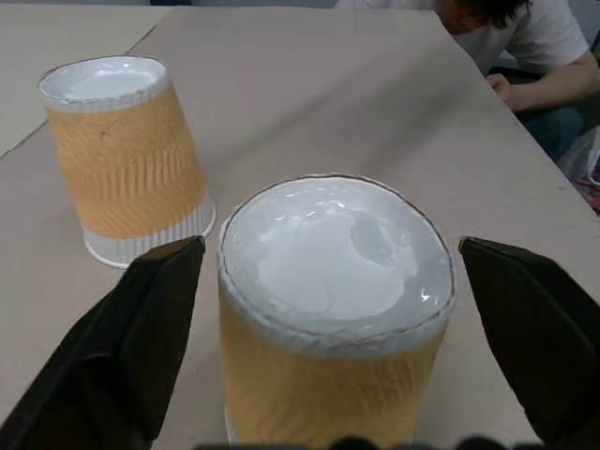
**the depth at point x=323, y=374? (in centimeters)**
Roughly 7.5 cm from the viewpoint.

**Where in the image do you see a desk, and how far from the camera (in centimeters)?**
x=375, y=102, 32.9 cm

